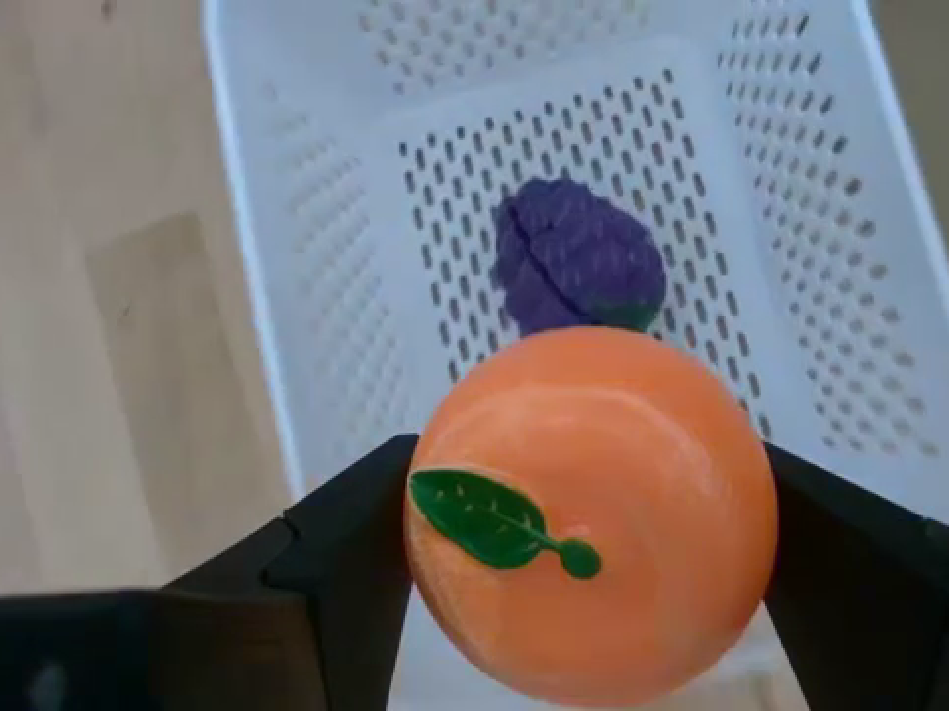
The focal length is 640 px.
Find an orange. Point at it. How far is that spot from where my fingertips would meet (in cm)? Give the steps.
Where the fingertips would meet: pixel (592, 473), depth ≈ 11.0 cm
Orange: pixel (592, 417), depth ≈ 7.7 cm
Ahead = object depth − fingertip depth = 7.7 − 11.0 = -3.3 cm
Right of the fingertips ≈ -0.3 cm
Down from the fingertips ≈ -1.2 cm
Distance = √(ahead² + right² + down²) = √((-3.3)² + (-0.3)² + (-1.2)²) = 3.5 cm
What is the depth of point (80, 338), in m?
0.24
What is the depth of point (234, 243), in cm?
24.1
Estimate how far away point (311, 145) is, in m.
0.19
